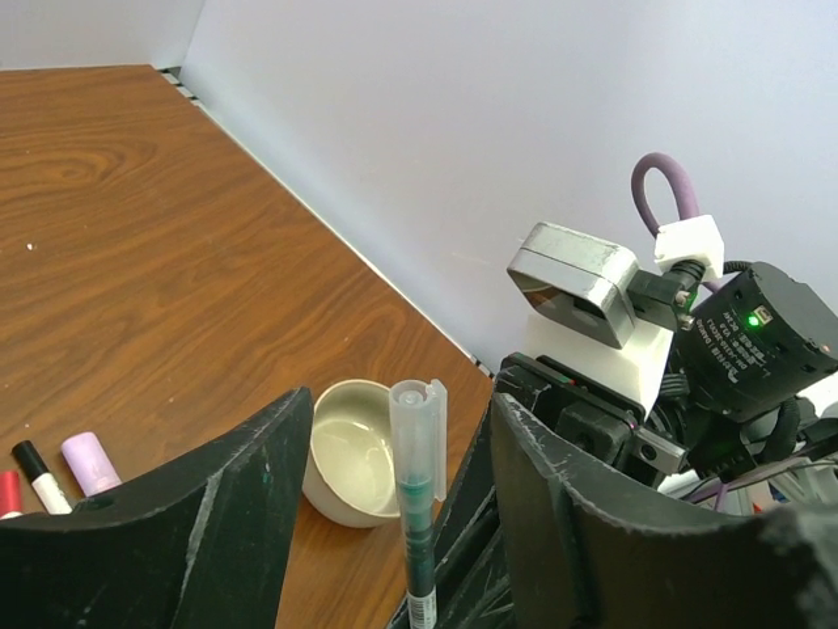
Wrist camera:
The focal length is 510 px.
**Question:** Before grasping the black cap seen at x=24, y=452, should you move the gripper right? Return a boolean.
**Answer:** False

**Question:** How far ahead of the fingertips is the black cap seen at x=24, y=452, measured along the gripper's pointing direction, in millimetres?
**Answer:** 93 millimetres

